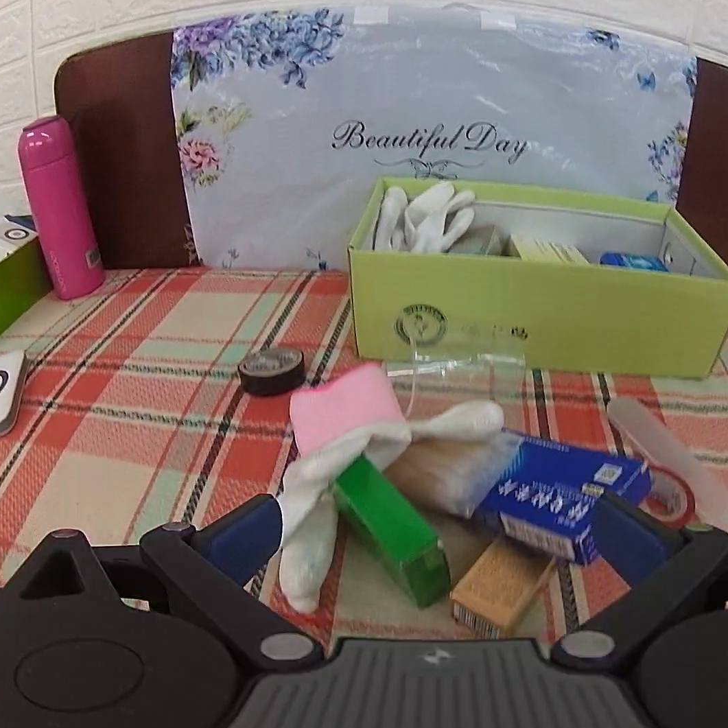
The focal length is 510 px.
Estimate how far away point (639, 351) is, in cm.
35.7
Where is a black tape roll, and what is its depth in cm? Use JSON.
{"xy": [272, 366], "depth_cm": 33.3}
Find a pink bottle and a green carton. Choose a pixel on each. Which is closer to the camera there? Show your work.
Pink bottle: pixel (59, 212), depth ≈ 39.4 cm
Green carton: pixel (392, 527), depth ≈ 19.6 cm
Compare the depths: 19.6 < 39.4
Closer: green carton
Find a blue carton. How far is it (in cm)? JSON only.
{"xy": [567, 486], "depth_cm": 22.1}
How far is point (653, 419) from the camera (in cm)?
32.0
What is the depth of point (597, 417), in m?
0.336
